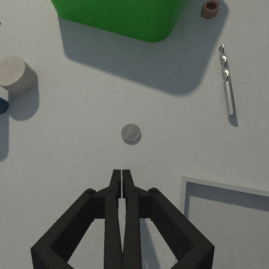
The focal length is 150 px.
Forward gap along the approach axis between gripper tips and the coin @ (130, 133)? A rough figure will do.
around 0.04 m
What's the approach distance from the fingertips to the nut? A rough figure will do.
around 0.09 m
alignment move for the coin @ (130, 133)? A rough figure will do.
0.01 m right, then 0.04 m up
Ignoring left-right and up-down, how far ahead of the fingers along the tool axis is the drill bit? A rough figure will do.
around 0.04 m
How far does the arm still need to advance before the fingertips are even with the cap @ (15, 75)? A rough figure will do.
around 0.07 m
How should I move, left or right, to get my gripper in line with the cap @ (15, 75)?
left
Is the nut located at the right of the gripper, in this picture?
yes
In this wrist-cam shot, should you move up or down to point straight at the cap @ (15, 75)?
up
